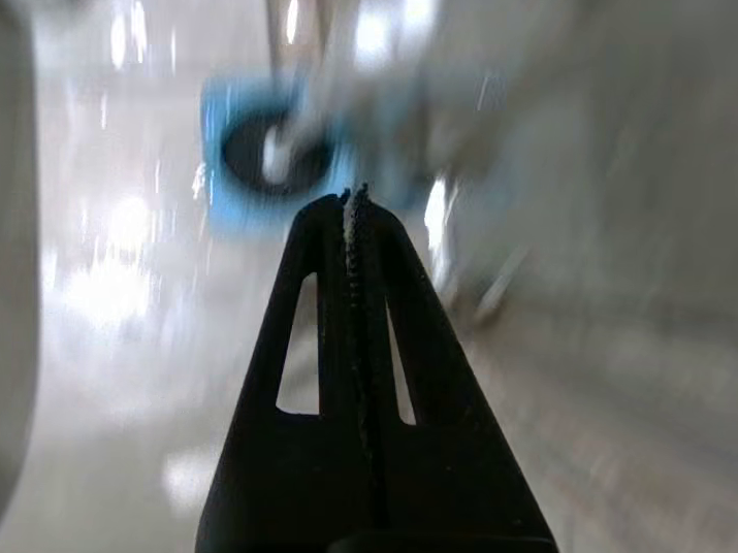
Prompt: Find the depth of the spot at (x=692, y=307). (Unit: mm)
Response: The depth is 694 millimeters.

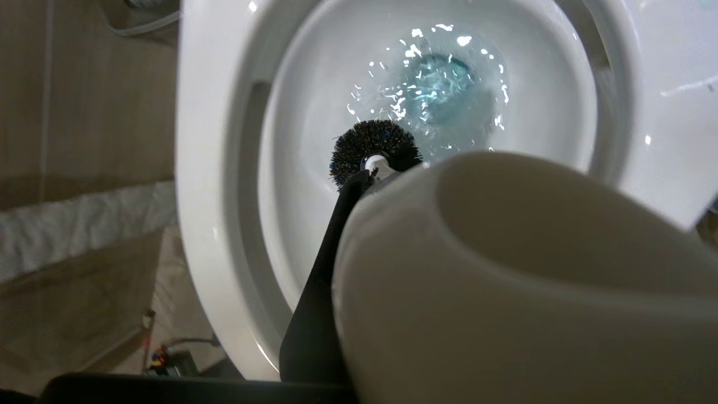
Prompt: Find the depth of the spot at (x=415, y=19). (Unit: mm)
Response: The depth is 337 millimeters.

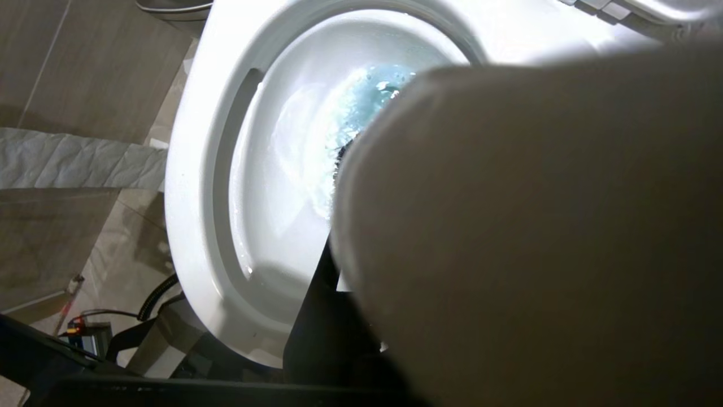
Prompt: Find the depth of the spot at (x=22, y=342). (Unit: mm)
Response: The depth is 410 millimeters.

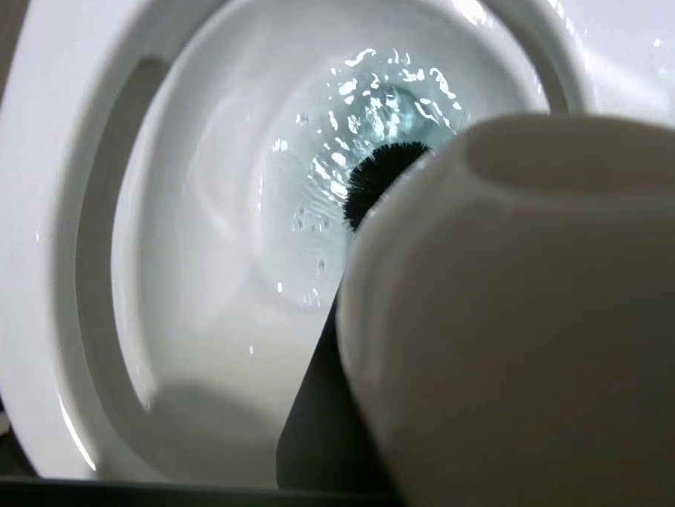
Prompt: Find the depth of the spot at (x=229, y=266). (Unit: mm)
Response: The depth is 410 millimeters.

